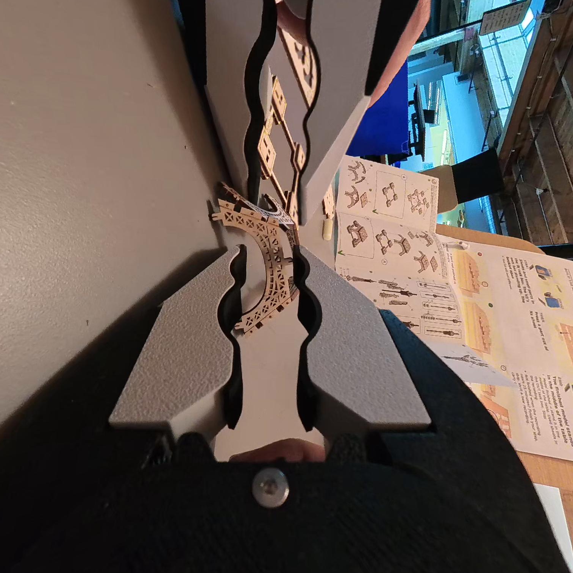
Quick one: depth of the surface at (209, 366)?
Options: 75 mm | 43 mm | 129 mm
75 mm
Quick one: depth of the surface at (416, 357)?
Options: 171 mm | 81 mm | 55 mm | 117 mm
81 mm
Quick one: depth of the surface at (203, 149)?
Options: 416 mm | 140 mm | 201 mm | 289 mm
140 mm
